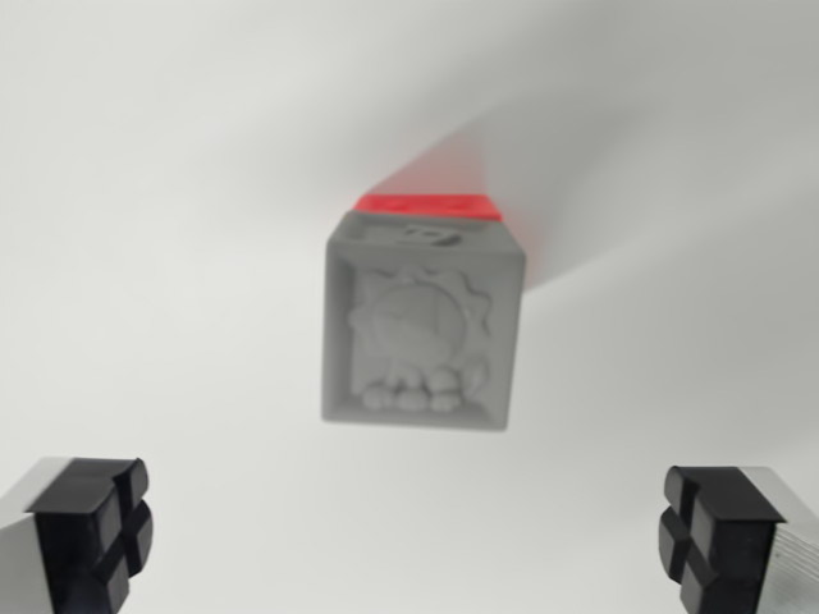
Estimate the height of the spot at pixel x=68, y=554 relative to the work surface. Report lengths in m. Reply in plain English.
It's 0.196m up.
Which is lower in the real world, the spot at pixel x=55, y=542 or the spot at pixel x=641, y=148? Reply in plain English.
It's the spot at pixel x=641, y=148.
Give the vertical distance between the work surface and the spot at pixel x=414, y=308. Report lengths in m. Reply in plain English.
It's 0.105m up.
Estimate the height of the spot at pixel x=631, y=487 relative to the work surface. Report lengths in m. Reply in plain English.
Its height is 0.000m.
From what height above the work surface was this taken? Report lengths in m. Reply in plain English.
It's 0.279m up.
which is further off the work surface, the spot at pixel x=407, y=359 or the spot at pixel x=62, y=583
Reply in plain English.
The spot at pixel x=62, y=583 is higher.
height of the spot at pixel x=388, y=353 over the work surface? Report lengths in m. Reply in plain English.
Its height is 0.106m.
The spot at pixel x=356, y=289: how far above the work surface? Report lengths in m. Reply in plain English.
It's 0.105m up.
